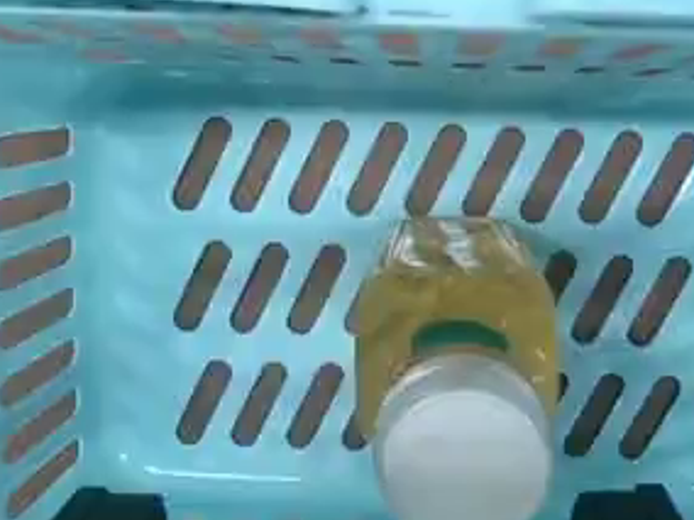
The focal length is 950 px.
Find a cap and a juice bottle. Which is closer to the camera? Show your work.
Cap: at (463, 438), depth ≈ 20.5 cm
Juice bottle: at (458, 321), depth ≈ 25.0 cm
Compare the depths: 20.5 < 25.0
Closer: cap
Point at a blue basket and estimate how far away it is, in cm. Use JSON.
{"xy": [28, 186], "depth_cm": 30.9}
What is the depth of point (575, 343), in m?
0.367
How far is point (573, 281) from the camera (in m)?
0.363
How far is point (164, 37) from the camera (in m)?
0.238
